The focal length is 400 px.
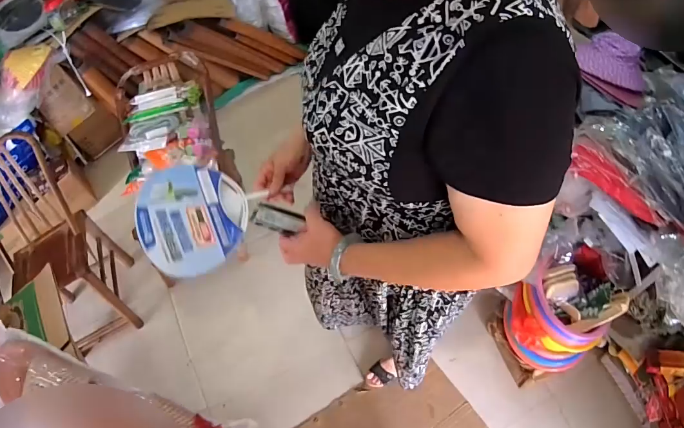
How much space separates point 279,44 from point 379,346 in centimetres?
197.5

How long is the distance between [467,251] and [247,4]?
2490mm

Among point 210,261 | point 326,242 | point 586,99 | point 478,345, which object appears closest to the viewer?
point 326,242

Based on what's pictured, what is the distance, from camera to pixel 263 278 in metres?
1.58

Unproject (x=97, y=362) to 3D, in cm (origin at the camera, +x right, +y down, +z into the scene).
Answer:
(-104.8, 59.6, 136.8)

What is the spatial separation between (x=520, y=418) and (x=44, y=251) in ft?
6.47

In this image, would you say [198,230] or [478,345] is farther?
[478,345]

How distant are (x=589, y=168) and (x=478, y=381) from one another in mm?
842

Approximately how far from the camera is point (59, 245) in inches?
49.72

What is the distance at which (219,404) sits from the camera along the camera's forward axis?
1323 millimetres

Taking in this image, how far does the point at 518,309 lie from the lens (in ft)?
3.90

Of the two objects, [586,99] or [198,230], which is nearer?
[198,230]

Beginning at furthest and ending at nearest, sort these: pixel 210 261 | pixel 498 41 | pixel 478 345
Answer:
1. pixel 478 345
2. pixel 210 261
3. pixel 498 41

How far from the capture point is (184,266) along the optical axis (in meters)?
0.60

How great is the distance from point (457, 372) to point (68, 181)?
2088 millimetres

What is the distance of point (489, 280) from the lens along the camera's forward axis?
17.79 inches

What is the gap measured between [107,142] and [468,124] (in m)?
2.40

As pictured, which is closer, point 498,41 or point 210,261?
point 498,41

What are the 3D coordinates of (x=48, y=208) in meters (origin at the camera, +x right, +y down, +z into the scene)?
(-1.256, -0.073, 1.371)

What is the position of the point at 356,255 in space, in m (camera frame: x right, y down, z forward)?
(0.020, 0.057, 0.537)

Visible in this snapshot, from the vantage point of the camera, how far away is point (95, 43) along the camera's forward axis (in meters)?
1.57

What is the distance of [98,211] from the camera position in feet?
6.18

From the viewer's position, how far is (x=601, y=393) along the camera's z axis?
3.989ft
